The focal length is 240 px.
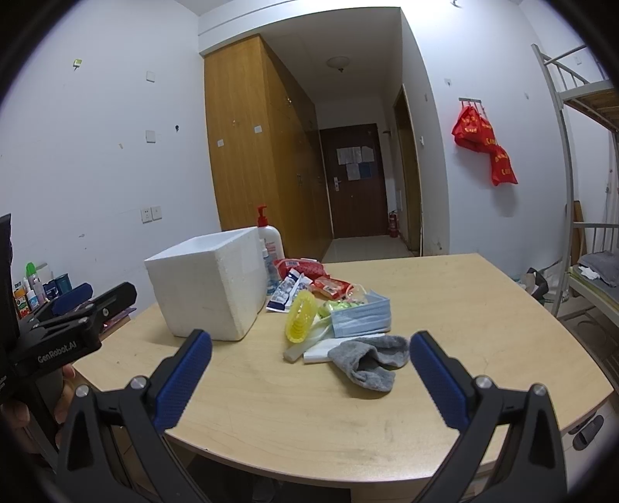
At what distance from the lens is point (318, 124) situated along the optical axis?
3.774 m

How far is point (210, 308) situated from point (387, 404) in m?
0.293

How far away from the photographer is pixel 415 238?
2947 mm

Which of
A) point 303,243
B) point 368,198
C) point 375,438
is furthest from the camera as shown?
point 368,198

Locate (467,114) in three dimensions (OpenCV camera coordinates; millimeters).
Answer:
(1096, -1034, 1125)

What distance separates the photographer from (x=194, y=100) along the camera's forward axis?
4.879 ft

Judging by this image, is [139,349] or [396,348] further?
[139,349]

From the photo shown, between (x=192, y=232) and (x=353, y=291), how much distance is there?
149.9 centimetres

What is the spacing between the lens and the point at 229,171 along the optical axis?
1.801 meters

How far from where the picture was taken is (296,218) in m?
2.226

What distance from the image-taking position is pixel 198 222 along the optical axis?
1676 mm

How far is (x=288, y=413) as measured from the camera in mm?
221

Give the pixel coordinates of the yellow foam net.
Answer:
[299,323]

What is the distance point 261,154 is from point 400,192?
2.370 m

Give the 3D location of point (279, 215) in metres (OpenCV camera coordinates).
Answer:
(-0.245, -0.377, 1.846)

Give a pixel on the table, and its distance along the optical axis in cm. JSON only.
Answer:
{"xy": [484, 293], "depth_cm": 37.9}

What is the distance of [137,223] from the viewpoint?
1.105 metres

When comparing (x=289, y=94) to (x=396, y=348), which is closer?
(x=396, y=348)

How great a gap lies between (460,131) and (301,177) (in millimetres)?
1735
